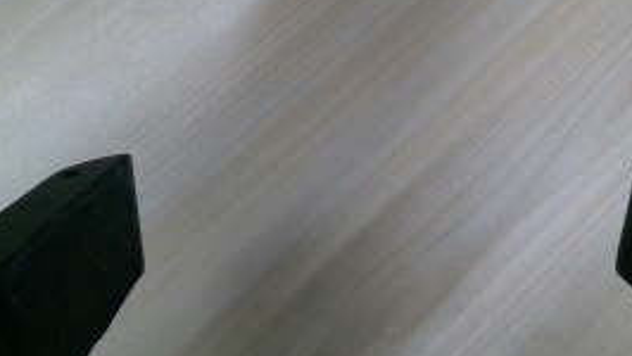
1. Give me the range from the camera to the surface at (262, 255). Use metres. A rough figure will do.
It's about 0.14 meters away.
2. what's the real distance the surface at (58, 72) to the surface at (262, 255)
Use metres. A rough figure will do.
Best guess: 0.07 meters.
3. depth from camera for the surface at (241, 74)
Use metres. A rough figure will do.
0.15 meters.
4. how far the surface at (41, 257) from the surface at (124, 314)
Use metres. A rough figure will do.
Just about 0.08 meters.
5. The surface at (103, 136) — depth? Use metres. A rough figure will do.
Its depth is about 0.14 meters.
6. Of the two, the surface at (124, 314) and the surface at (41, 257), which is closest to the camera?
It's the surface at (41, 257).
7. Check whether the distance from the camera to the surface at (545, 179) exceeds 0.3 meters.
Nope
